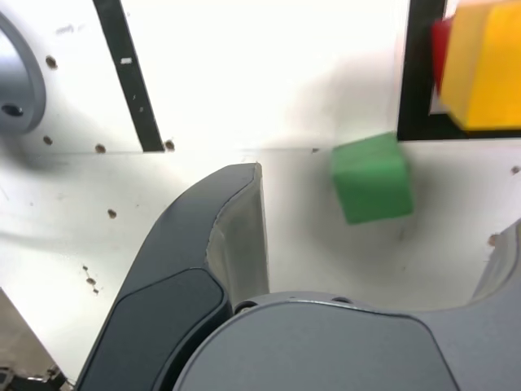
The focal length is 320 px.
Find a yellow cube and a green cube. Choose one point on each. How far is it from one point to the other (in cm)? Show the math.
Yellow cube: pixel (482, 73), depth ≈ 11.1 cm
Green cube: pixel (371, 181), depth ≈ 18.0 cm
Gap in the image plane ≈ 3.7 cm
Depth gap = 18.0 − 11.1 = 6.9 cm
Distance = √(gap in the image plane² + depth gap²) = √(3.7² + 6.9²) = 7.8 cm
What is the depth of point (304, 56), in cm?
19.2
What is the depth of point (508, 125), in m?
0.116
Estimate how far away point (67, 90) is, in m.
0.240
